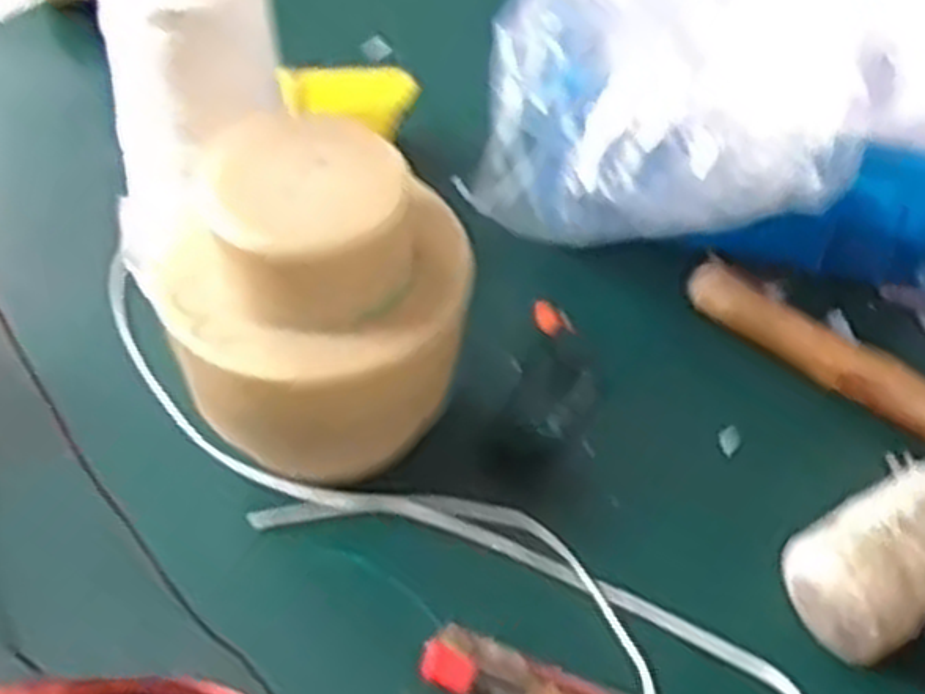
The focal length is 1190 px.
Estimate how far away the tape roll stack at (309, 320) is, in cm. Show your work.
Endpoints: (307, 114), (307, 482)
Actual span: about 13.8 cm
Apparent span = 482 - 114 = 368 px
Depth = focal length * actual span / apparent span = 1190 * 13.8 / 368 = 44.6 cm
